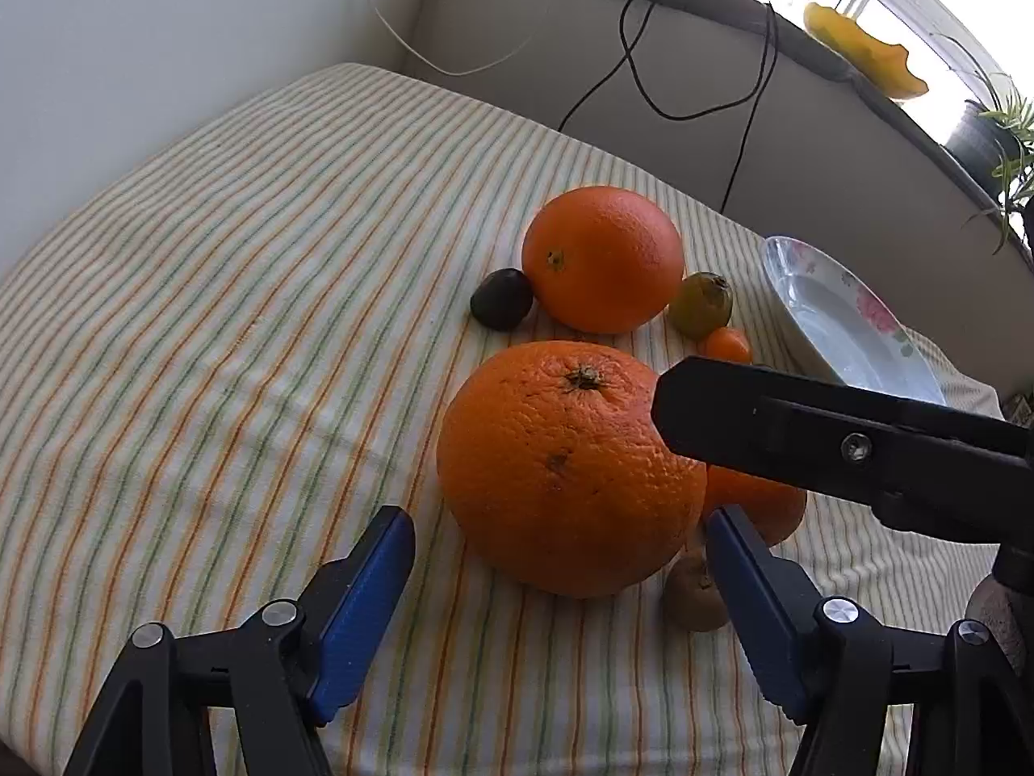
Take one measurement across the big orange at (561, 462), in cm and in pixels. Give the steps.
Real span ~ 6.7 cm
Opposite edges: (502, 351), (629, 587)
Span in the image = sqrt((629 - 502)**2 + (587 - 351)**2) = 268 px
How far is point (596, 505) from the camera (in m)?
0.10
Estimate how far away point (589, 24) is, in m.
0.43
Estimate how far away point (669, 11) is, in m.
0.41
